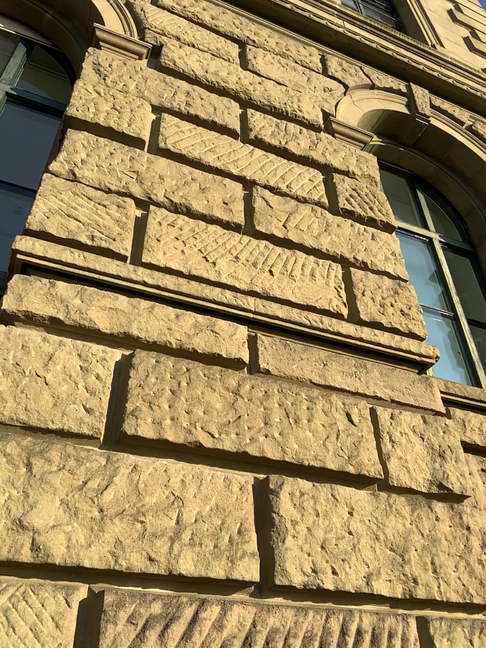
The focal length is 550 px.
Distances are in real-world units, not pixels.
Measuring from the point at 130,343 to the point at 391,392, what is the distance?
1.45 metres

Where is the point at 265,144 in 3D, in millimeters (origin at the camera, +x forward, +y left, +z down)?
(4024, -162, -1319)

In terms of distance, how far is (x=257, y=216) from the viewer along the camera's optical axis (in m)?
3.47

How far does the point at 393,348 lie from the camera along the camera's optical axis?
3.21 metres

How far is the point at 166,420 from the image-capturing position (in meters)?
2.32

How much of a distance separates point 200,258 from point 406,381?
1372 millimetres

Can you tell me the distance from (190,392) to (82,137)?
1.80 meters

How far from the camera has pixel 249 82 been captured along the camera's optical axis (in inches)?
178

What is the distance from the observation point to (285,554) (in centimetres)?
216

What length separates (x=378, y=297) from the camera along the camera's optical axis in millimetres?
3425

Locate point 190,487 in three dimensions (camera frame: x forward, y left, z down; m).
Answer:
(2.20, 0.21, 0.65)

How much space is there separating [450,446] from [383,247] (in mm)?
1444

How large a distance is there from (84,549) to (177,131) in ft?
8.96

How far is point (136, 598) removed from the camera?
1849 millimetres

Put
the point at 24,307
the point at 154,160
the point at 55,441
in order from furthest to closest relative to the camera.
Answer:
1. the point at 154,160
2. the point at 24,307
3. the point at 55,441

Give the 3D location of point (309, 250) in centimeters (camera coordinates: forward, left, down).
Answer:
(345, -41, -46)

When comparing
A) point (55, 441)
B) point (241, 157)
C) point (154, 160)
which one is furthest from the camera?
point (241, 157)

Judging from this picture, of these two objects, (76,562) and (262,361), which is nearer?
(76,562)

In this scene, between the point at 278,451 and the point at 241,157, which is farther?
the point at 241,157

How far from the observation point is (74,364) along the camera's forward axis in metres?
2.35

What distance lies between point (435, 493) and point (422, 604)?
1.78 ft

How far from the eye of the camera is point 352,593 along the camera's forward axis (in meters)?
2.25

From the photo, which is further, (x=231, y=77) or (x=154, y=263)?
(x=231, y=77)
